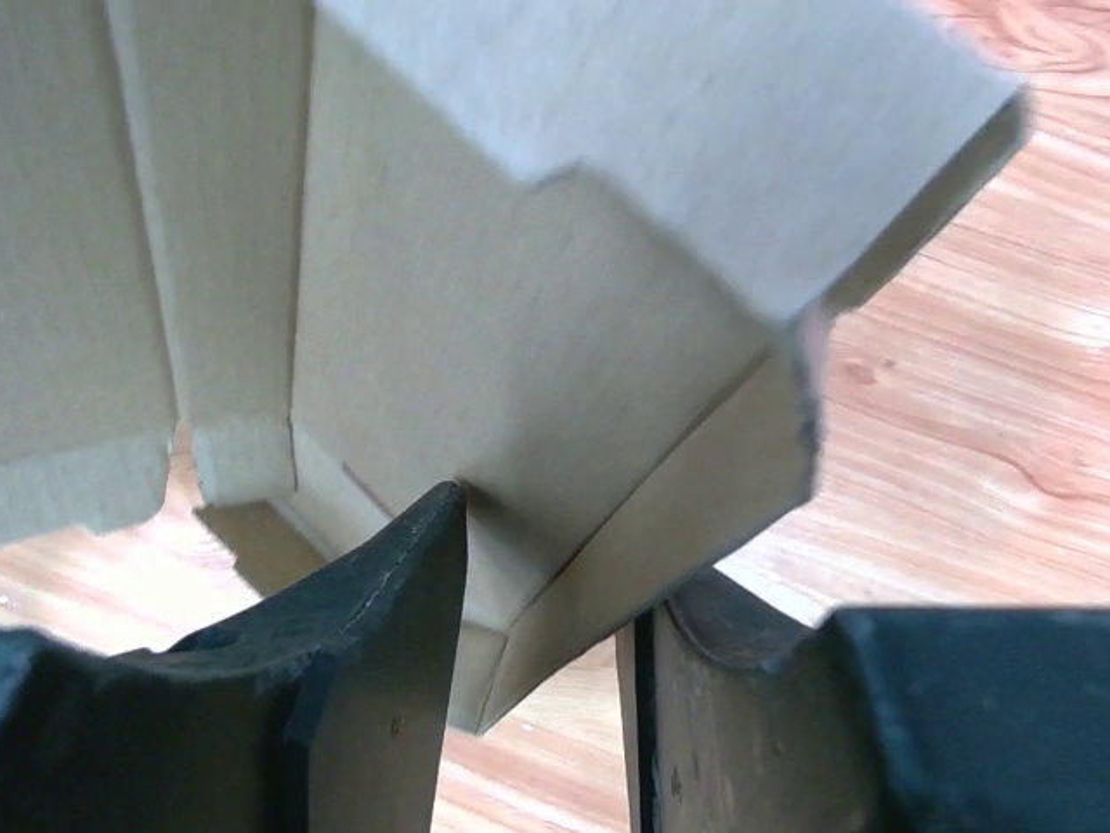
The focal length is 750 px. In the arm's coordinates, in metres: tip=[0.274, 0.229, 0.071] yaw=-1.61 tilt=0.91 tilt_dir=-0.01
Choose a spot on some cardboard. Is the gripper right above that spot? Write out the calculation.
Cardboard: pixel (432, 242)
Where the gripper would land: (535, 501)
Gap right in the image ≈ -0.011 m
Gap up in the image ≈ 0.041 m
Image right, in the arm's axes = (cos(yaw), sin(yaw)) = (cos(-1.61), sin(-1.61)) = (-0.039, -0.999)
Image up, in the arm's axes = (-sin(yaw), cos(yaw)) = (0.999, -0.039)
Move = gap right × image right + gap up × image up = -0.011 × (-0.039, -0.999) + 0.041 × (0.999, -0.039) = (0.041, 0.009) m
Goal = tip + move = (0.274, 0.229) + (0.041, 0.009) = (0.315, 0.238) m
Distance to move = √(0.041² + 0.009²) = 0.042 m
Lined up (within 0.02 m)? 0.042 ≥ 0.02, so no
